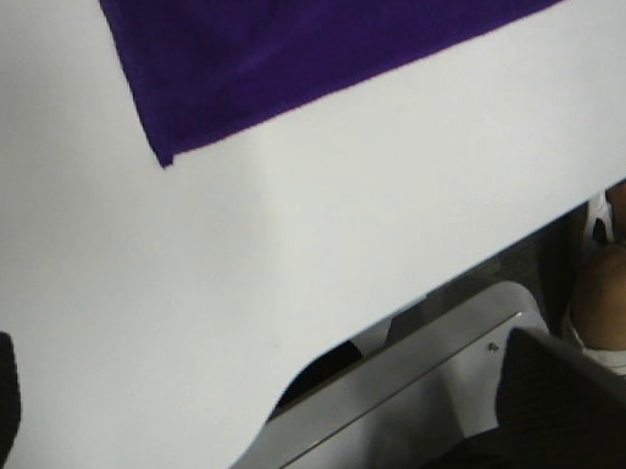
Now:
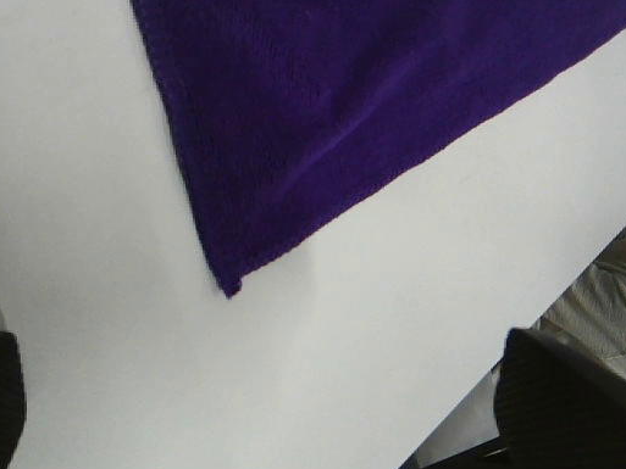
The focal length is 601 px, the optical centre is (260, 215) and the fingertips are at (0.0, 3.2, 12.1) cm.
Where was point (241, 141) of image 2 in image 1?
[169, 56]
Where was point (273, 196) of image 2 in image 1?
[199, 98]
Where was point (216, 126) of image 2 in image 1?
[149, 43]
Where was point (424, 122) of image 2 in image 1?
[346, 55]
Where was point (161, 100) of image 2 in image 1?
[107, 23]
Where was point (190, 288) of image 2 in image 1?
[134, 158]
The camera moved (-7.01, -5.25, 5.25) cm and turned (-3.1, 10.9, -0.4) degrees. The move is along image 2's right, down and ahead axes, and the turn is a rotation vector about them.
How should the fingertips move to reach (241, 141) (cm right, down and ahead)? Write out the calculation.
In image 1: (169, 56)
Lens distortion: small
Without the rotation = (169, 56) rotated by (3.1, -10.9, 0.4) degrees = (46, 11)
Shift in x = 46 − 241 = -195 px
Pixels from centre = 46 − 260 = -214 px
Depth = (focal length × move right − pixels from centre × move ahead) / shift = (601 × (-7.01) − (-214) × 5.25) / (-195) = (-4213.01 − (-1123.5)) / (-195) = -3089.51 / (-195) = 15.8 cm
Right of the camera = (x − centre x) × depth / focal length = (241 − 260) × 15.8 / 601 = -0.5 cm
Down from the camera = (y − centre y) × depth / focal length = (141 − 215) × 15.8 / 601 = -1.9 cm
Offset = (right, down, depth) − fingertips = (-0.5, -1.9, 15.8) − (0.0, 3.2, 12.1) = (-0.5, -5.1, 3.7) cm
Would closing now pinch that exact spot? no
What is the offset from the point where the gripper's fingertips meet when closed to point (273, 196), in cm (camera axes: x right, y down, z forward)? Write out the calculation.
In image 1: (199, 98)
Lens distortion: small
Without the rotation = (199, 98) rotated by (3.1, -10.9, 0.4) degrees = (79, 58)
Shift in x = 79 − 273 = -194 px
Pixels from centre = 79 − 260 = -181 px
Depth = (focal length × move right − pixels from centre × move ahead) / shift = (601 × (-7.01) − (-181) × 5.25) / (-194) = (-4213.01 − (-950.25)) / (-194) = -3262.76 / (-194) = 16.8 cm
Right of the camera = (x − centre x) × depth / focal length = (273 − 260) × 16.8 / 601 = 0.4 cm
Down from the camera = (y − centre y) × depth / focal length = (196 − 215) × 16.8 / 601 = -0.5 cm
Offset = (right, down, depth) − fingertips = (0.4, -0.5, 16.8) − (0.0, 3.2, 12.1) = (0.4, -3.7, 4.7) cm
Would closing now pinch that exact spot? no
